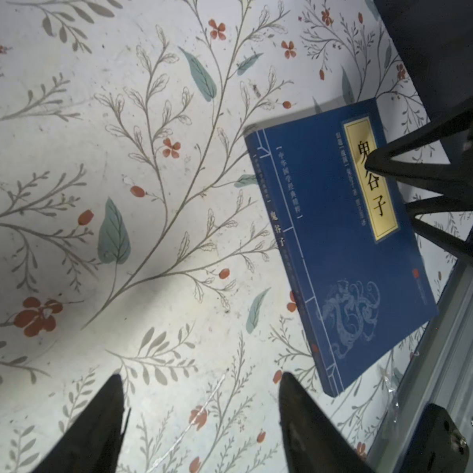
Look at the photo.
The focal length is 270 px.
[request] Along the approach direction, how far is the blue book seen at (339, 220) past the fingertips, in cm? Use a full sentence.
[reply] Counting only the direction the gripper points, the blue book seen at (339, 220) is ahead of the jaw tips by 11.9 cm.
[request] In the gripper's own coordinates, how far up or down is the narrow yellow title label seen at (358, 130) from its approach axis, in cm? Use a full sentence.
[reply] The up/down move of the end effector in its own frame that lines it up with the narrow yellow title label seen at (358, 130) is 6.3 cm up.
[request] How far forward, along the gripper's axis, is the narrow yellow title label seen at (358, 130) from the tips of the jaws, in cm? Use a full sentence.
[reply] The approach-axis offset between the TCP and the narrow yellow title label seen at (358, 130) is 16.3 cm.
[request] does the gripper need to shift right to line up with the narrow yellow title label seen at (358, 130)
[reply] Yes.
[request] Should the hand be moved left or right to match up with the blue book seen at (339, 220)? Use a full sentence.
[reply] In the photo, the blue book seen at (339, 220) is found to the right of the gripper.
